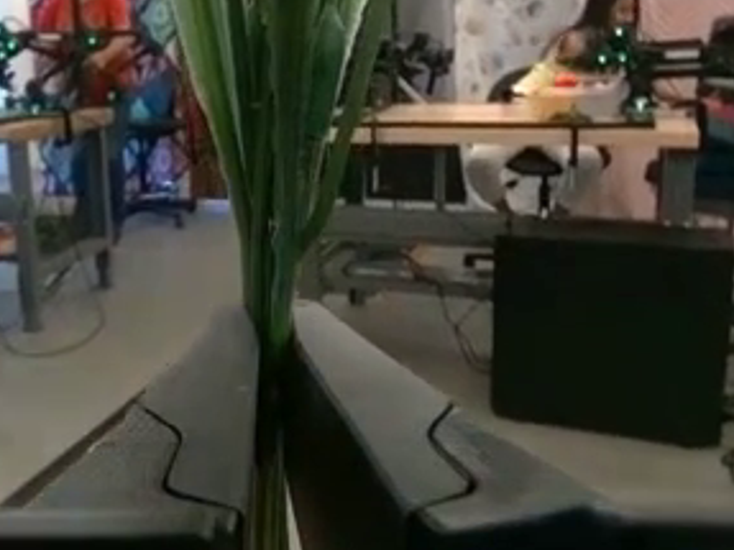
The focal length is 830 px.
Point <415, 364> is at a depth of 3.07m.
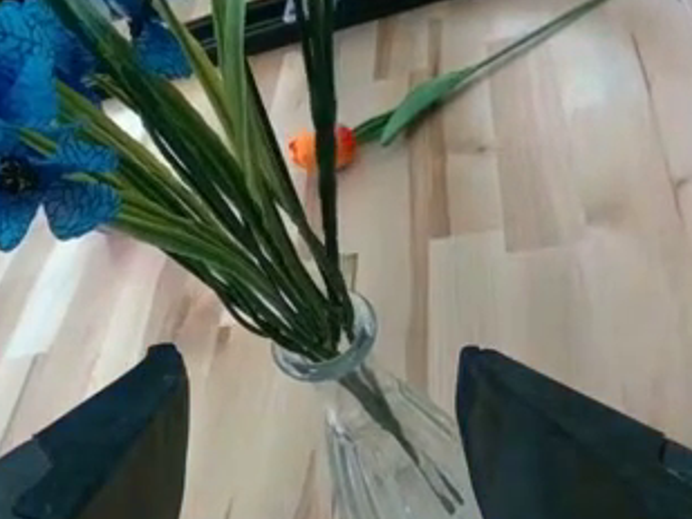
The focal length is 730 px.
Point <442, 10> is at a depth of 0.61m.
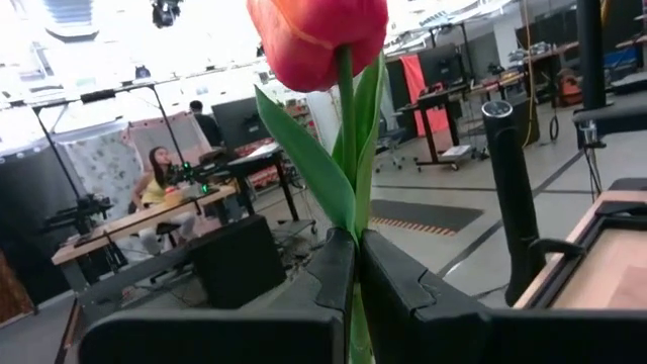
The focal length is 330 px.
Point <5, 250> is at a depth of 3.31m.
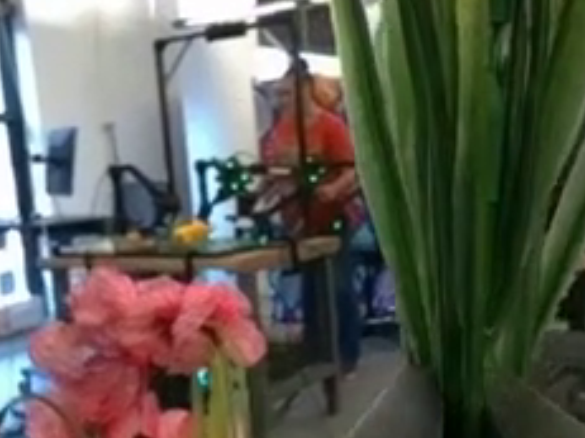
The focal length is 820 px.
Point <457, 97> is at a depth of 0.11m.
